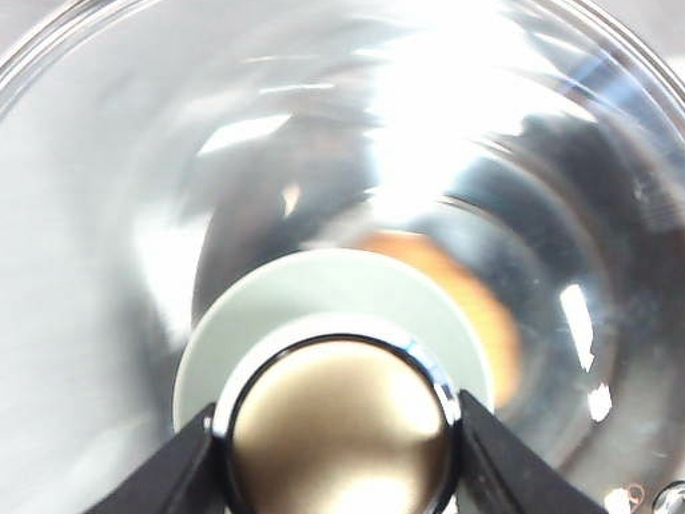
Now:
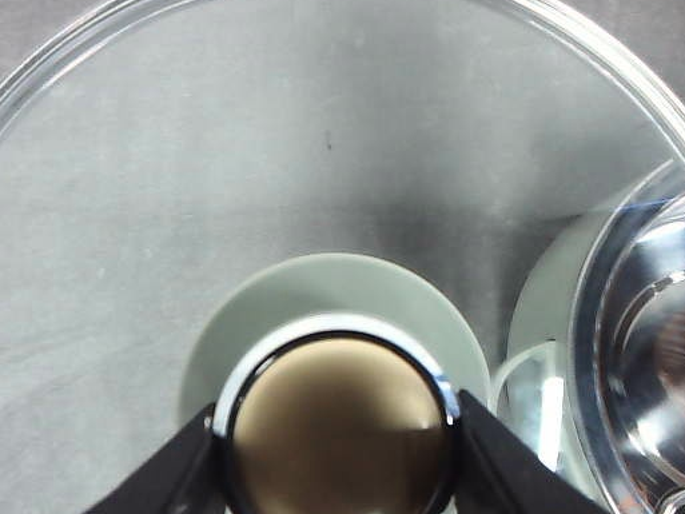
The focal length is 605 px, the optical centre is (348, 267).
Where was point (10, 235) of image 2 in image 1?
out of view
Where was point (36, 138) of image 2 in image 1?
out of view
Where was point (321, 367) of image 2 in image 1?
moved
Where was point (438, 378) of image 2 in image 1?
moved
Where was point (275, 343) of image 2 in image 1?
moved
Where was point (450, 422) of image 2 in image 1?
on the gripper
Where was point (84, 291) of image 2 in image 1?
out of view
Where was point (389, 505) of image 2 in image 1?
moved
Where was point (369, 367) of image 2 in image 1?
moved
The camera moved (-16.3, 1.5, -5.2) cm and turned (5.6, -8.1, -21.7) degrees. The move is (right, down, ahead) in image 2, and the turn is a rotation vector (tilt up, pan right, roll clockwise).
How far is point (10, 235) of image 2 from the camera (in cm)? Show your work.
In image 1: out of view, so can't triangulate
Depth: about 46.1 cm
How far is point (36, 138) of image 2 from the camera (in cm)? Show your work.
In image 1: out of view, so can't triangulate
Depth: about 47.7 cm
